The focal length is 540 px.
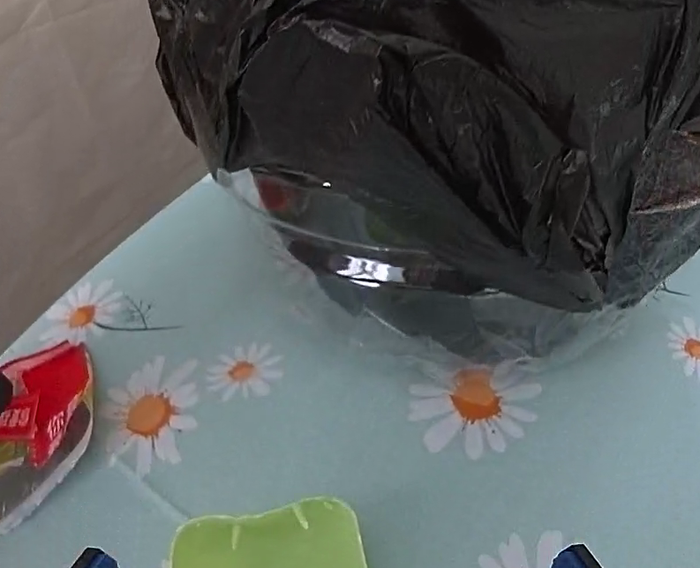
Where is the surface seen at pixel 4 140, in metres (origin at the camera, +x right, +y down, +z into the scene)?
(-0.329, -0.159, 0.445)

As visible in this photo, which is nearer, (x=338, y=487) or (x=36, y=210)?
(x=338, y=487)

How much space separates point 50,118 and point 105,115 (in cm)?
6.7

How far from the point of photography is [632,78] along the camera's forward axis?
0.126 m

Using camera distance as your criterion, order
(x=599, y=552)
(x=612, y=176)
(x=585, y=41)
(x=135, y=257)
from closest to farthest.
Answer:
1. (x=585, y=41)
2. (x=612, y=176)
3. (x=599, y=552)
4. (x=135, y=257)

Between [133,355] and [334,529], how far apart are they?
0.172 metres

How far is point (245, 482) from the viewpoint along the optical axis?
22.1cm

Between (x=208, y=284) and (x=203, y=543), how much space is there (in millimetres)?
178

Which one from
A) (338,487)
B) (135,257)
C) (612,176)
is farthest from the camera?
(135,257)

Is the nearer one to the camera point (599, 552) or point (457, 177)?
point (457, 177)

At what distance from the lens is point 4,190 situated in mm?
462

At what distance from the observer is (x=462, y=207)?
0.135 m

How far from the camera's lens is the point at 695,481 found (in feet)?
0.633

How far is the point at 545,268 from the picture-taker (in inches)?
5.69

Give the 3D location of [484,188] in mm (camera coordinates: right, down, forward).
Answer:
(32, -24, 127)

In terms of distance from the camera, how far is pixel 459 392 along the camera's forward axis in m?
0.243

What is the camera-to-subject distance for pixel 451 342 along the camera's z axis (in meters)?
0.211

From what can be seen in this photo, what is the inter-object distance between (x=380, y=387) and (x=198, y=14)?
7.00 inches

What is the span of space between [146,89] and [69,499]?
1.588ft

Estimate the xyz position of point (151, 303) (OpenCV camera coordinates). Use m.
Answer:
(-0.120, 0.009, 0.316)

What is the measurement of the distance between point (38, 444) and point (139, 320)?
0.099 meters

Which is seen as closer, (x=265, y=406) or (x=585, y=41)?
(x=585, y=41)

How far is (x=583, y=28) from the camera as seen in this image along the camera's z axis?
115 mm
